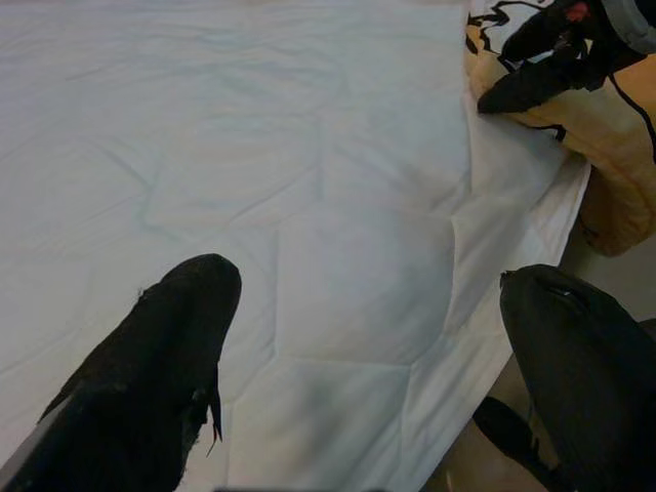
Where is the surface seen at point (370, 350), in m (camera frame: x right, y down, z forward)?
(0.023, 0.064, 0.257)

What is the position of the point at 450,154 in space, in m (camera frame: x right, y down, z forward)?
(0.088, -0.068, 0.312)

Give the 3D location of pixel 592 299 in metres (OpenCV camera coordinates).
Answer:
(0.048, 0.010, 0.077)

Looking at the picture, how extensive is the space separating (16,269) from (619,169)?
467 millimetres

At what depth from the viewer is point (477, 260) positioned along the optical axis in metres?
0.303

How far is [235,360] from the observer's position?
23.5 centimetres

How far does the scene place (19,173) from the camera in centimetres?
32.1

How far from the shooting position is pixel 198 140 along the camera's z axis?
1.068 feet

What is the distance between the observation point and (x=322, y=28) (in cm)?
40.0

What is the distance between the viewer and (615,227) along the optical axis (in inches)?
17.97

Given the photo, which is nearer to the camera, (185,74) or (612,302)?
(612,302)

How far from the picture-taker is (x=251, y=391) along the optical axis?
0.230 meters

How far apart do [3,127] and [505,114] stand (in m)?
0.416

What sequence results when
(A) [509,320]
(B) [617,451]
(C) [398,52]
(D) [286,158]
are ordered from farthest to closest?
1. (C) [398,52]
2. (D) [286,158]
3. (A) [509,320]
4. (B) [617,451]

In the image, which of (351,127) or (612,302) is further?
(351,127)

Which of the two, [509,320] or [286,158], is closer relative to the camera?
[509,320]

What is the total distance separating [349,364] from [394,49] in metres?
0.277

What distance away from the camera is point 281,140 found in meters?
0.319

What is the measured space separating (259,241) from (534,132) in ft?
0.774

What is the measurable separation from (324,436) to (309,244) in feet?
0.375

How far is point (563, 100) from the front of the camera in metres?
0.313

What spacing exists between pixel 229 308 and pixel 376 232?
0.626ft

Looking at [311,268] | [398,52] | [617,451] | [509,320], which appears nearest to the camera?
[617,451]
